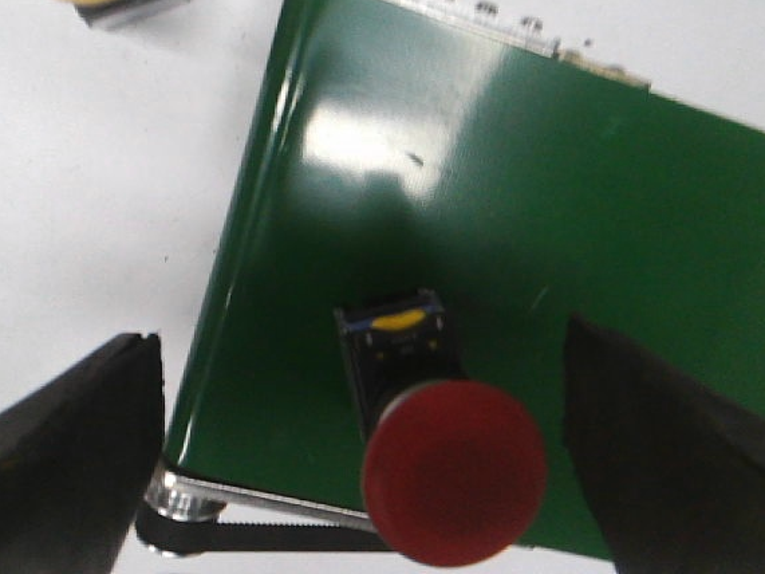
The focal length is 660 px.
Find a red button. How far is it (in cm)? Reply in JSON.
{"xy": [456, 463], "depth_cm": 13.1}
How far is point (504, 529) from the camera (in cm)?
13.4
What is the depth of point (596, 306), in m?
0.212
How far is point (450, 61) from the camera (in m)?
0.191
